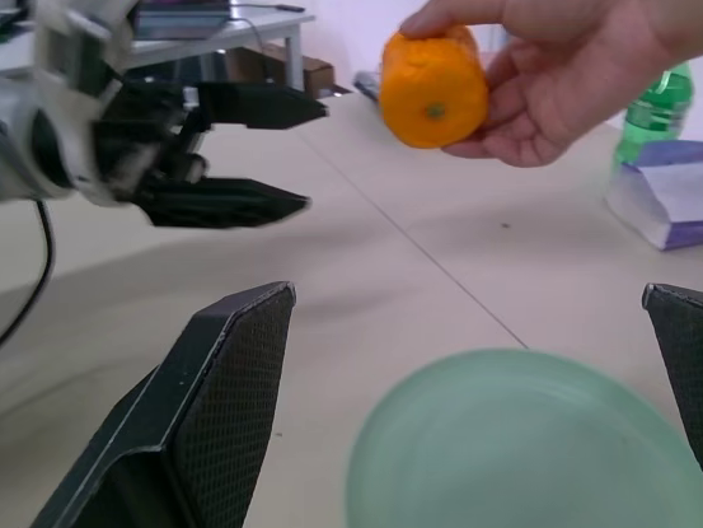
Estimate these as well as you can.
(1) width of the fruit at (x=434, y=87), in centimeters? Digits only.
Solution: 5.8
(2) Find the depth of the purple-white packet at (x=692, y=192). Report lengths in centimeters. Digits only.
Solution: 47.7
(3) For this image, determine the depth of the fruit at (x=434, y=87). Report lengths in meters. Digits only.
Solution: 0.258
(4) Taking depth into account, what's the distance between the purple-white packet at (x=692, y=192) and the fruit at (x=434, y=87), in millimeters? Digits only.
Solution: 345
